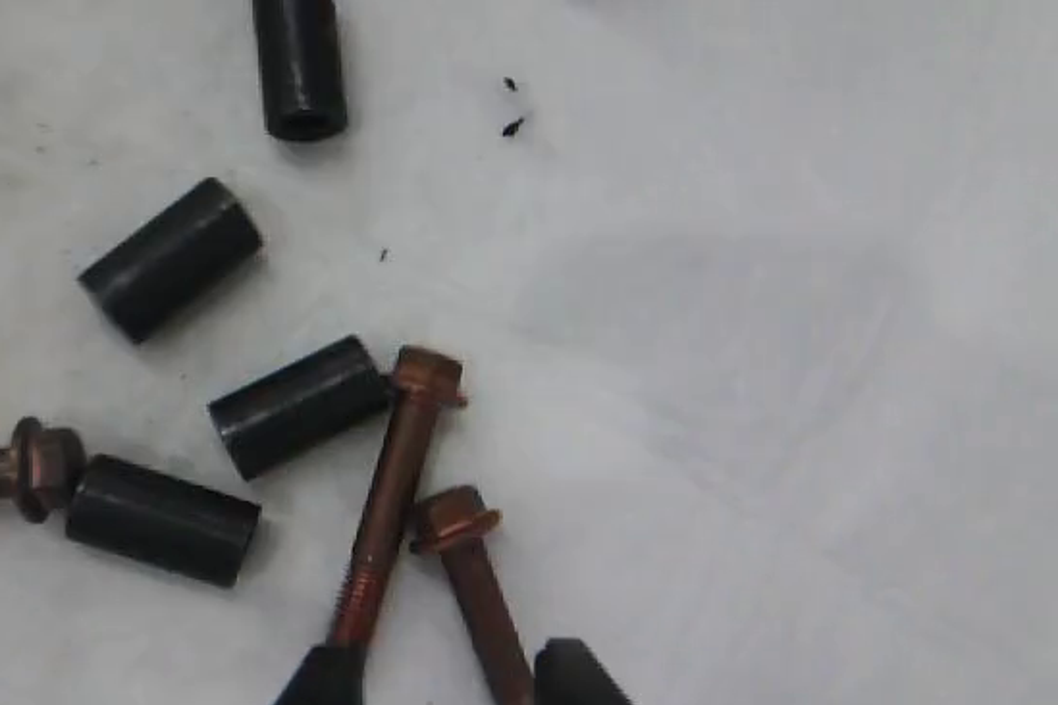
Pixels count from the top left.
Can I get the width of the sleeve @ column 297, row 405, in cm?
1.7
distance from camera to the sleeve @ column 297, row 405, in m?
0.190
